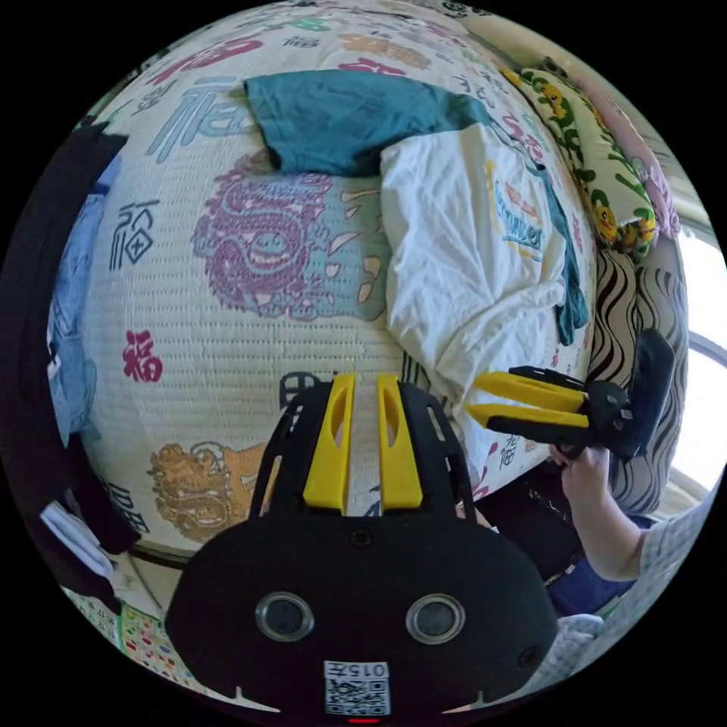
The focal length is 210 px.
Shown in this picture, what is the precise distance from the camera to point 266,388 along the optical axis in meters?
0.17

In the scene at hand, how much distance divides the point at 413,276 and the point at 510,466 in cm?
46.2

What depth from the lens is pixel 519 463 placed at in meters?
0.41

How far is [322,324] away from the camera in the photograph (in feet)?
0.56

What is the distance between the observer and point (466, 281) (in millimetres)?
199

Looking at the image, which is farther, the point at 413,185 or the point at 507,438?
the point at 507,438

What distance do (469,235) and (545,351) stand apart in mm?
261

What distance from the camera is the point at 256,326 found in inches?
5.97

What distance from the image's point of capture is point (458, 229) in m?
0.18

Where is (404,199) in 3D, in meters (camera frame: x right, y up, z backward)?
(0.033, 0.150, -0.150)

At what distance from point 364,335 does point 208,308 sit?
0.13 meters

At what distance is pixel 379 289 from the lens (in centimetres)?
17.8

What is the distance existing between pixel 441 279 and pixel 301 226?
0.440ft

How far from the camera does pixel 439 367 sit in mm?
202

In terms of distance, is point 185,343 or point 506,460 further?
point 506,460

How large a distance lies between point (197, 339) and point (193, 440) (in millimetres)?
95

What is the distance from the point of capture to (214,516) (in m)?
0.17

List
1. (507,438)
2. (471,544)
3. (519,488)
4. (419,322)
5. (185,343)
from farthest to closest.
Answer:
(519,488) > (507,438) > (419,322) > (185,343) > (471,544)

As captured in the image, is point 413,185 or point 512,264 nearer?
point 413,185

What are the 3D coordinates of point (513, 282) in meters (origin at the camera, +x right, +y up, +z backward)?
(0.195, 0.117, -0.229)

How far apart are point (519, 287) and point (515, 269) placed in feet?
0.09

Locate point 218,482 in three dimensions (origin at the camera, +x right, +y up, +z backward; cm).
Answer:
(-15.2, -11.4, -17.0)

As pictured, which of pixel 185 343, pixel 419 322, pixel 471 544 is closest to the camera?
pixel 471 544
